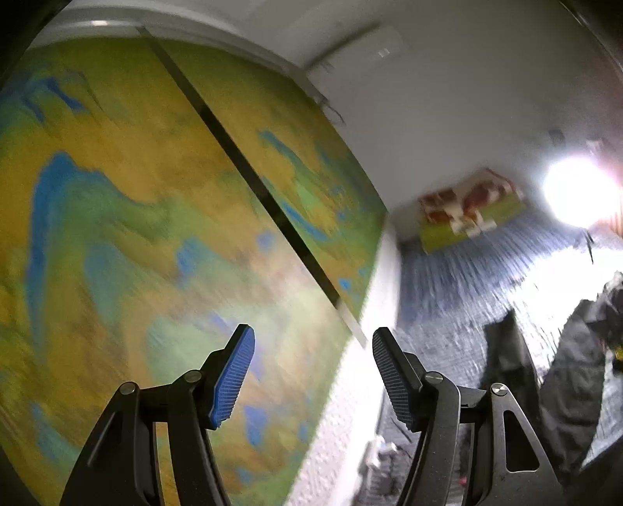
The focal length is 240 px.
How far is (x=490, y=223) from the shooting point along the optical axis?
137.2 centimetres

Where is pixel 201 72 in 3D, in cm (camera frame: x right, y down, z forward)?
(-48.3, -81.7, 69.3)

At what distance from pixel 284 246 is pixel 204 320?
1.167ft

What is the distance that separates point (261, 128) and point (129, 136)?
0.610 meters

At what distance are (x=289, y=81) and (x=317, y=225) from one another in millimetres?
1504

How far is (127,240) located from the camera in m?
0.342

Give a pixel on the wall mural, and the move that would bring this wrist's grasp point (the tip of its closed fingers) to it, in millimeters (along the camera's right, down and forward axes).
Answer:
[156,214], offset (-328, -135, 280)

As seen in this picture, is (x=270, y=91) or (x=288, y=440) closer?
(x=288, y=440)

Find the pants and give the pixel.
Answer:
(565,389)

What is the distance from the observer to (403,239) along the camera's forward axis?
219.8cm

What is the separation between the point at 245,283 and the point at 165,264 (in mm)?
198

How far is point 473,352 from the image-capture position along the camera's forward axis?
2.588 feet

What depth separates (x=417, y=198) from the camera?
1.960 meters

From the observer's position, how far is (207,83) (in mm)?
700

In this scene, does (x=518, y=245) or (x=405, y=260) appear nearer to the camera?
(x=518, y=245)

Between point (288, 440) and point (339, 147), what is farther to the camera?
point (339, 147)

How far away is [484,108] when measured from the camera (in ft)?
4.232

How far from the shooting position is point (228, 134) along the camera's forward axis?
0.696 meters

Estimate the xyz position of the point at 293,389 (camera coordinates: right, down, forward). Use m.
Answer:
(-0.051, 0.307, 0.520)
